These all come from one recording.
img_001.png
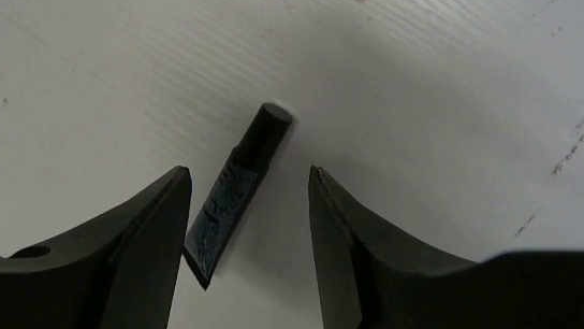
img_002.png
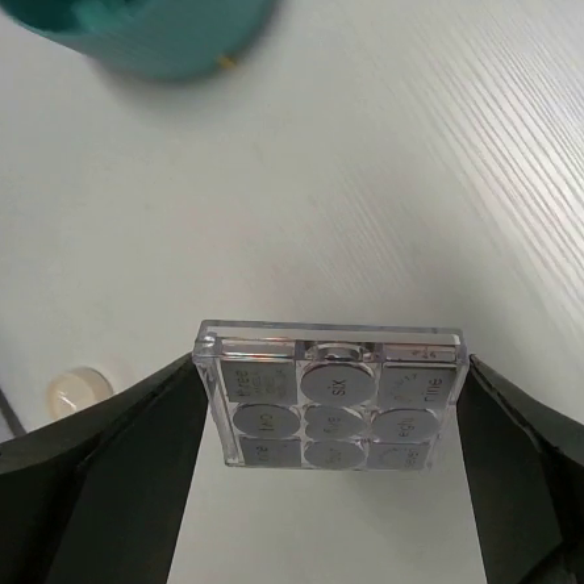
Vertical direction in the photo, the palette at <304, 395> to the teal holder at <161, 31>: up.
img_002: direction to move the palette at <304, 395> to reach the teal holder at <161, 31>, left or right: left
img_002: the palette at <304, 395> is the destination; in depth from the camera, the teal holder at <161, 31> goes closer
